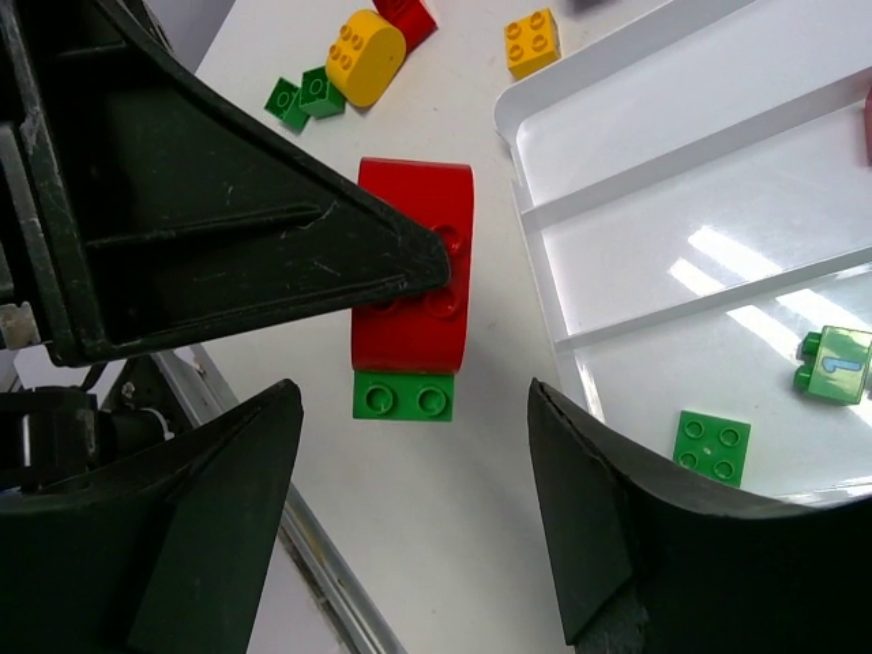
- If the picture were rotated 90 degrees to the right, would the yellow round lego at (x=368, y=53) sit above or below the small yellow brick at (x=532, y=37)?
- Above.
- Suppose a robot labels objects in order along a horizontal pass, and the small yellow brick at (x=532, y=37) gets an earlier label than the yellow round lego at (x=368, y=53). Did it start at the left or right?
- Right.
